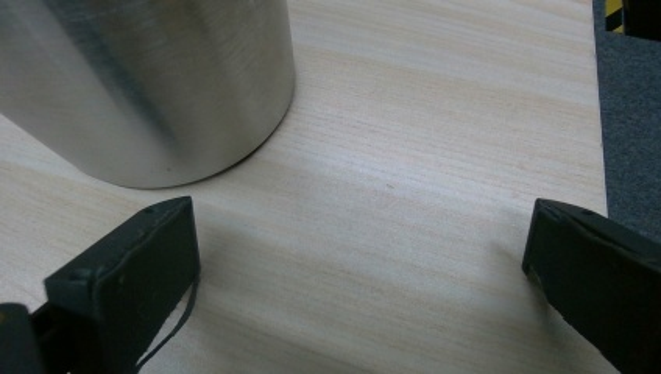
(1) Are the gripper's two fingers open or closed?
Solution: Open, wide apart
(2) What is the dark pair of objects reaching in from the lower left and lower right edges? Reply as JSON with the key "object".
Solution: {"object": "gripper fingers"}
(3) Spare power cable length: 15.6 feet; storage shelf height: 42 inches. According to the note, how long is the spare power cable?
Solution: The spare power cable is 15.6 feet long.
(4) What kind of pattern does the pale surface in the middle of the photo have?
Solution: It has a light wood-grain pattern of fine streaks.
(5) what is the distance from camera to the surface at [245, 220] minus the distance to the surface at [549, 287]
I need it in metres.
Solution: 0.030 meters
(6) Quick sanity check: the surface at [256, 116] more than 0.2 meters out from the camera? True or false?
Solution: false
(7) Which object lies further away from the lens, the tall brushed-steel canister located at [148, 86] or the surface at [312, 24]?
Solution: the surface at [312, 24]
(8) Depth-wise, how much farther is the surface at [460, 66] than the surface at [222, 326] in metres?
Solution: 0.045 meters
